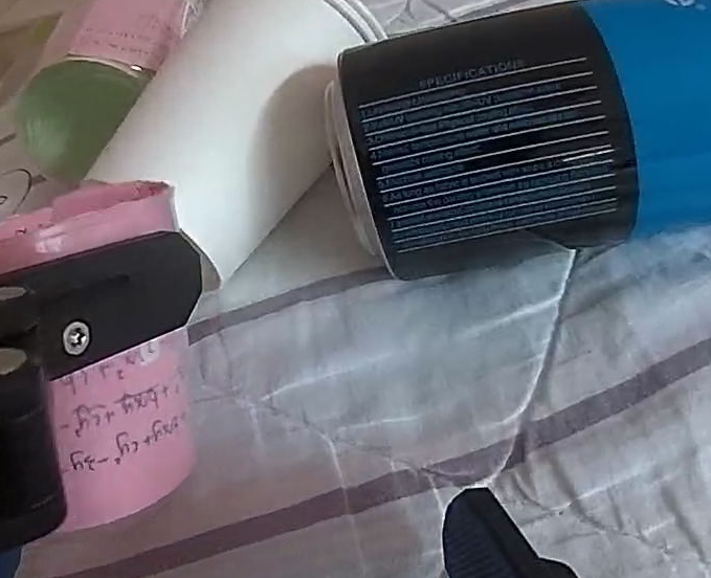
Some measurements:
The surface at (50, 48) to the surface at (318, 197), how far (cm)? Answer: 11.7 centimetres
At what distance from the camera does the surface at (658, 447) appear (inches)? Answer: 5.1 inches
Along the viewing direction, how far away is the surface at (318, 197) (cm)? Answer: 21.1 centimetres
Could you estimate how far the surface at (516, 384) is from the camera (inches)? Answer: 5.9 inches
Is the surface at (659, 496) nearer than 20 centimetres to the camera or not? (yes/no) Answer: yes
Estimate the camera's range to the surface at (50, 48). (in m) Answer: 0.212 metres
